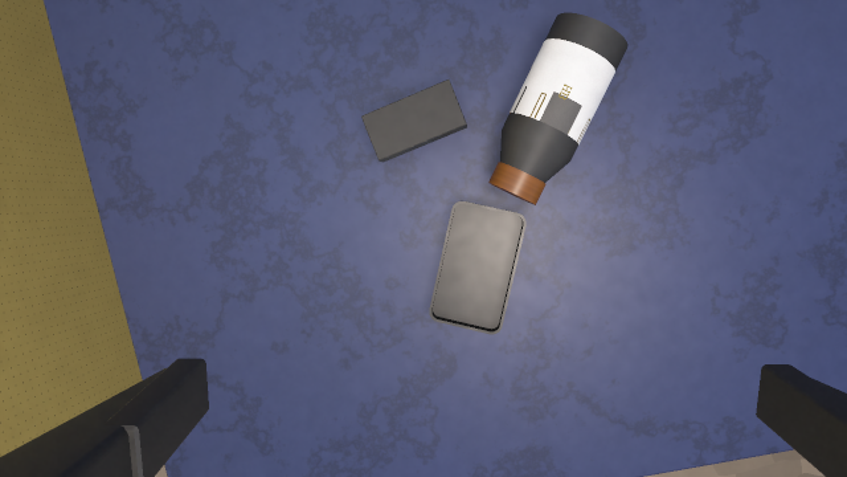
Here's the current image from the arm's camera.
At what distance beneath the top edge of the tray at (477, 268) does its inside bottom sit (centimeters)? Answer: 0.8
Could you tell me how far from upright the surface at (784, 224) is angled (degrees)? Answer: 90
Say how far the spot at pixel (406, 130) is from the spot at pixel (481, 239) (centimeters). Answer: 8.0
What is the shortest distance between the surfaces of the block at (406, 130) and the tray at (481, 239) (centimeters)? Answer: 4.0
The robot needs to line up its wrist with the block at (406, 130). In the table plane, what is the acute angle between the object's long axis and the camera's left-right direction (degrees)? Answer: 22
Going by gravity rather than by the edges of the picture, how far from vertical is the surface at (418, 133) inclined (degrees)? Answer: 90
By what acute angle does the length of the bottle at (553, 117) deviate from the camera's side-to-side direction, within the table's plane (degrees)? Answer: 64
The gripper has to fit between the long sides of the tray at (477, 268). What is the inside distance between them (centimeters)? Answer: 4.2
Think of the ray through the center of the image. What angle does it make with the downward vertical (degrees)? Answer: 6
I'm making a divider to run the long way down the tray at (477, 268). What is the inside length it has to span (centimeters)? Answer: 7.2
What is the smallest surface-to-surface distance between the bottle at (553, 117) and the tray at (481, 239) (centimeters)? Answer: 0.8
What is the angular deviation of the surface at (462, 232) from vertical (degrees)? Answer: 90
